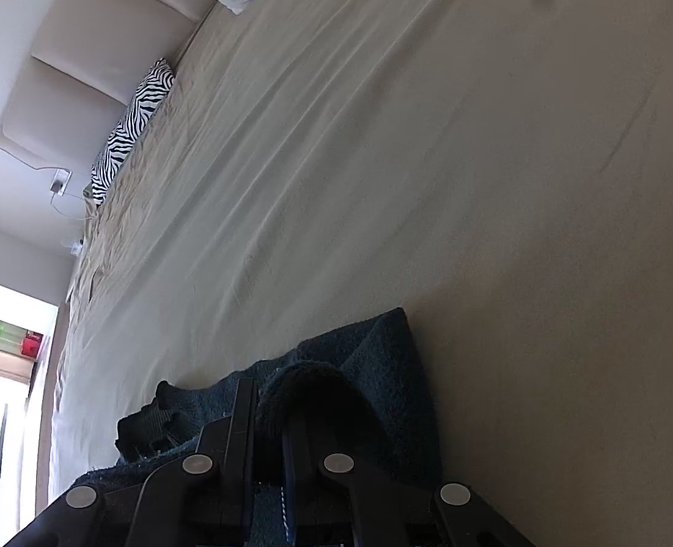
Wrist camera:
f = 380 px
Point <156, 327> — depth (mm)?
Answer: 391 mm.
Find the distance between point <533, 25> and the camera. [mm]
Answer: 166 mm.
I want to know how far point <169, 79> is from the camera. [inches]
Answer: 42.8 in.
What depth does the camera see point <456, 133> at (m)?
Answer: 0.190 m.
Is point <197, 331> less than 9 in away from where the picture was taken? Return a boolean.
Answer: False
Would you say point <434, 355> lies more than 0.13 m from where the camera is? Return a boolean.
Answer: True
